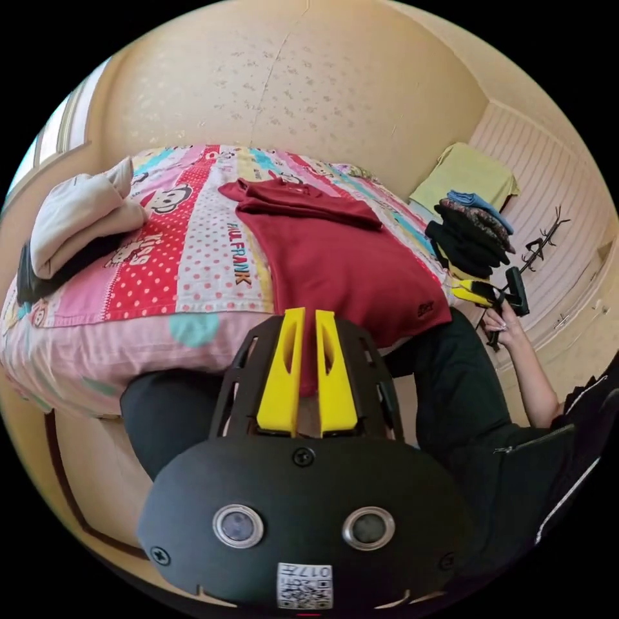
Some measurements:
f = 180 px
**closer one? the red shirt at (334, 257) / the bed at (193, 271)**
That would be the bed.

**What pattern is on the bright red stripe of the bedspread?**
Light polka dots

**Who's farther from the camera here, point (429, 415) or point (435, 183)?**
Point (435, 183) is deeper.

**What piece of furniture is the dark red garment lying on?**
A bed

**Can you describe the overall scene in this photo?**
A bedroom is seen through a round fisheye view, with a dark red garment spread out on a colorful bed. Folded clothes are piled on both sides of it, and a black gripper with yellow jaws is in the foreground. A person in dark clothing is at the edge of the bed, with one hand holding a black and yellow device.

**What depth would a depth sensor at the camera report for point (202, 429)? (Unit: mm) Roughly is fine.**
169 mm, roughly.

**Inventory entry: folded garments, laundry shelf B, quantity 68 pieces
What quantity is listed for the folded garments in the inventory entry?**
68 pieces

